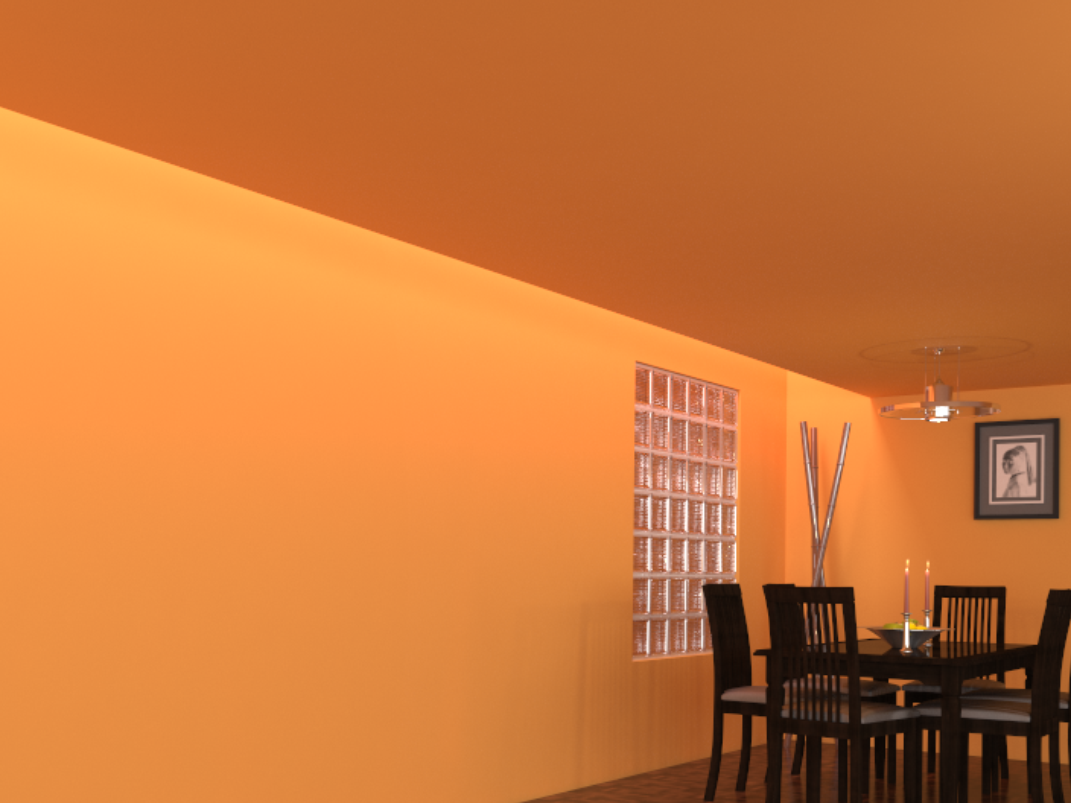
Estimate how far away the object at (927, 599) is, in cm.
515.0
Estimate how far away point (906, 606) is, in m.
4.649
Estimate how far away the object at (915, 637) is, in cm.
492.6
